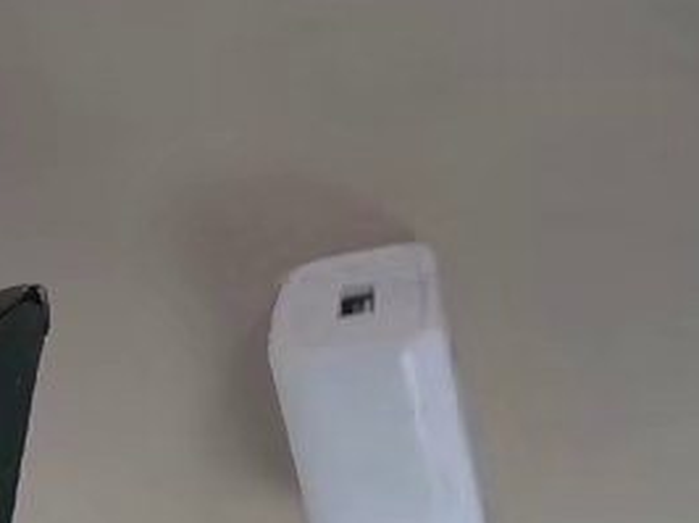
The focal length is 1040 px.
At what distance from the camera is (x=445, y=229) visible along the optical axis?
154mm

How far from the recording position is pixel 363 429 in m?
0.13

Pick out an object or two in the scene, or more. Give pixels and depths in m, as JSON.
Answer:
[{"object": "white charger", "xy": [387, 453], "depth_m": 0.132}]

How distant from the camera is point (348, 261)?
153 mm

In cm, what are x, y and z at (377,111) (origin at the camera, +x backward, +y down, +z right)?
(-15.0, -2.2, 0.4)

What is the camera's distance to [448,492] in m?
0.14

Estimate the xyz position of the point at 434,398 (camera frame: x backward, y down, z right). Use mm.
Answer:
(-131, 17, 10)

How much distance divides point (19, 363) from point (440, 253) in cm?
7.5

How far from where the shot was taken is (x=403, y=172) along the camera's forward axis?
0.501 ft

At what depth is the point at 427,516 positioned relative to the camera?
5.34 inches

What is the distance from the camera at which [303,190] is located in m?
0.15

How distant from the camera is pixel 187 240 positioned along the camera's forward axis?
0.15 metres
